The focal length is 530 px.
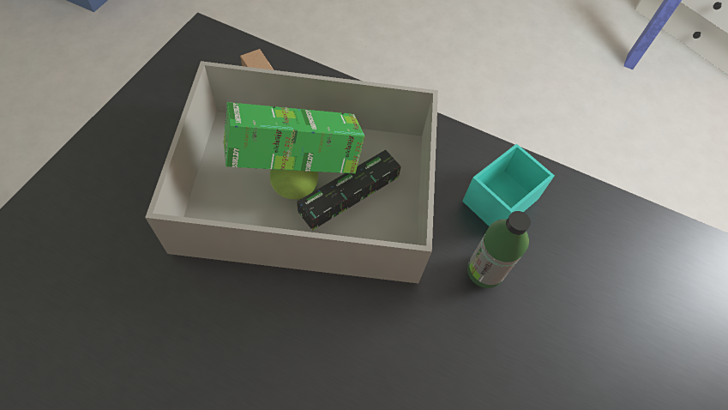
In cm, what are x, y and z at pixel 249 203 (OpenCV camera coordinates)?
(-19.2, -0.2, 88.4)

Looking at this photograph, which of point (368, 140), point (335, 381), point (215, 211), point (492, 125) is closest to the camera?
point (335, 381)

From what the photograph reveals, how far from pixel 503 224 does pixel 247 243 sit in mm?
367

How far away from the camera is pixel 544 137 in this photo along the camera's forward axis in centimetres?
186.0

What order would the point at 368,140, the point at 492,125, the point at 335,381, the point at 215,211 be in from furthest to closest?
the point at 492,125, the point at 368,140, the point at 215,211, the point at 335,381

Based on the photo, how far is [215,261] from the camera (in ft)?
2.729

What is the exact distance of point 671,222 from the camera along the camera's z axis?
92.4 cm

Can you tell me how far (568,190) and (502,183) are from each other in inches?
4.77

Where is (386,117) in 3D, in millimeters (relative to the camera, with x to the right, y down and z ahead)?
(40, -157, 945)

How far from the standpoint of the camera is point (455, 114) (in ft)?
6.187

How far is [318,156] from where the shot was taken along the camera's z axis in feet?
2.643

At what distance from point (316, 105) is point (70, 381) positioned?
568mm

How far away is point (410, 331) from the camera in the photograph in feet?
2.610

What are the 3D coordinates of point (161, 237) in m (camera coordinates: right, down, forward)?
(-0.300, 0.048, 0.780)

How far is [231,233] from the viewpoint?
0.746 meters

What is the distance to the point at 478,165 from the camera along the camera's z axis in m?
0.958

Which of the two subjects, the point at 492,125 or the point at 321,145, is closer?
the point at 321,145

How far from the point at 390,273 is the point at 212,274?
278 millimetres

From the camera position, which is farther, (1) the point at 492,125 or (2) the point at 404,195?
(1) the point at 492,125

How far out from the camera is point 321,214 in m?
0.841

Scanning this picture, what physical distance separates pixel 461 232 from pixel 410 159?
164 millimetres

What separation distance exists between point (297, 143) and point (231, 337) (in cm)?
30.2
